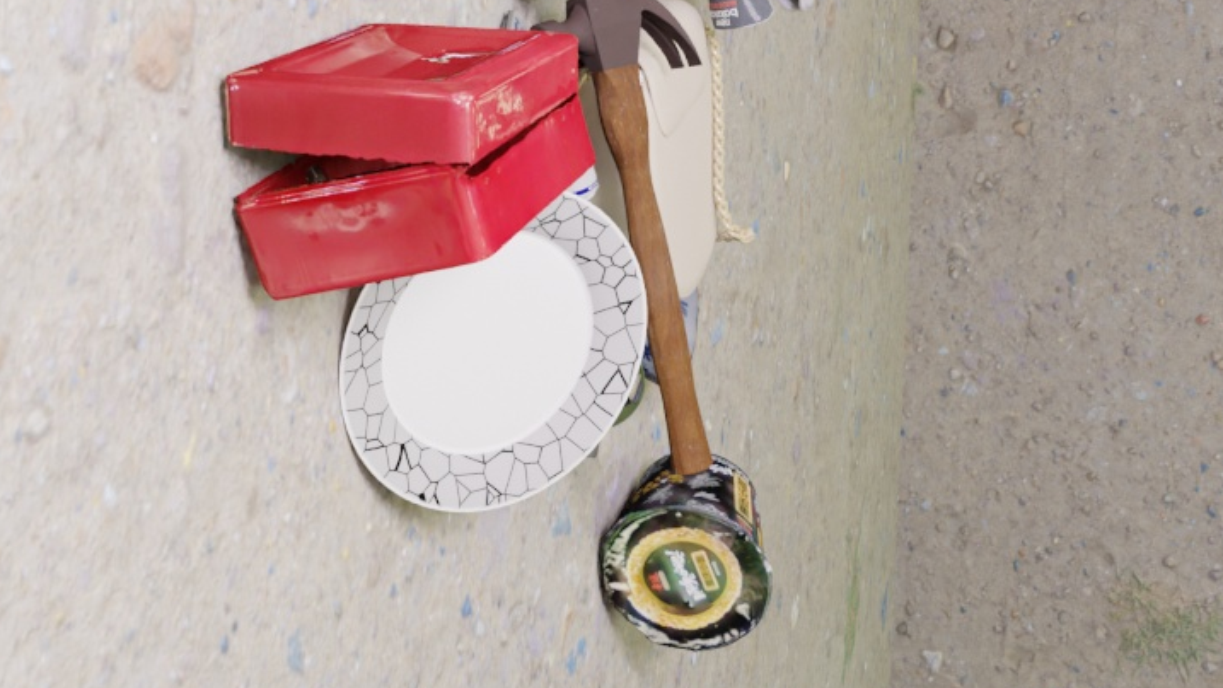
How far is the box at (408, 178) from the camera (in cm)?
74.8
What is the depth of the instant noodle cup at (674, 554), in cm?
127.6
